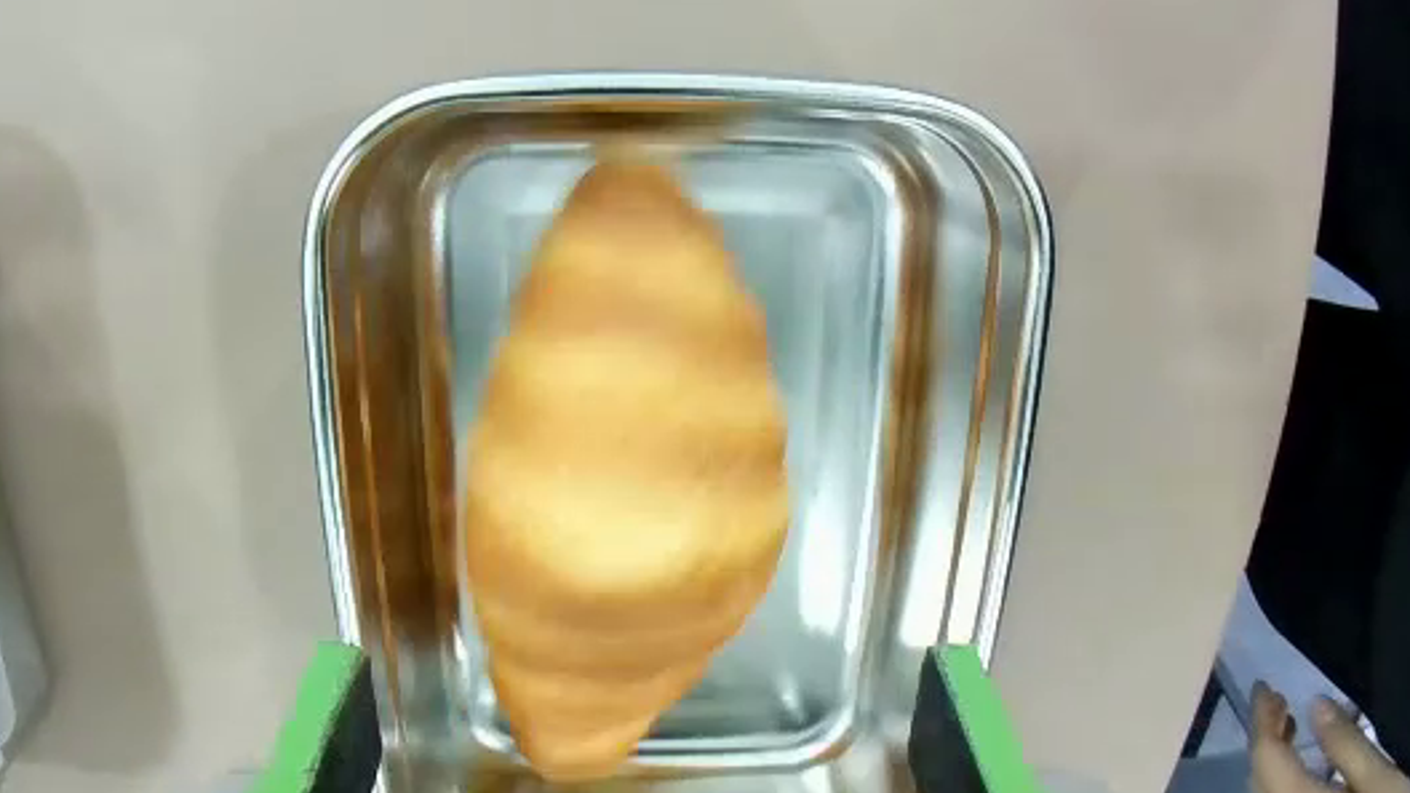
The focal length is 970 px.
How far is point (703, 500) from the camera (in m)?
0.17
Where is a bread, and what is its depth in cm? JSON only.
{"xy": [623, 452], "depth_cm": 17.0}
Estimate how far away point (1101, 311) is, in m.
0.22
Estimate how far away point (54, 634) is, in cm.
23.9
